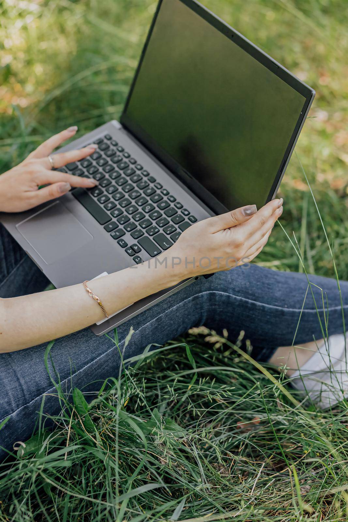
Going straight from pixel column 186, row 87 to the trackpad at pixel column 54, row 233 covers twenty-nine centimetres.
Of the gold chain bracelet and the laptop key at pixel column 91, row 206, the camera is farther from the laptop key.
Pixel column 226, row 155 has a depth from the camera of eighty-one centimetres.
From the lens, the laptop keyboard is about eighty-seven centimetres away.
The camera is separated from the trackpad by eighty-five centimetres.
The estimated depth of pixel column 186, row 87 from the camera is eighty-four centimetres.
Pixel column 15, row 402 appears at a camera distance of seventy-five centimetres.
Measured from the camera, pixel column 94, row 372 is eighty centimetres away.
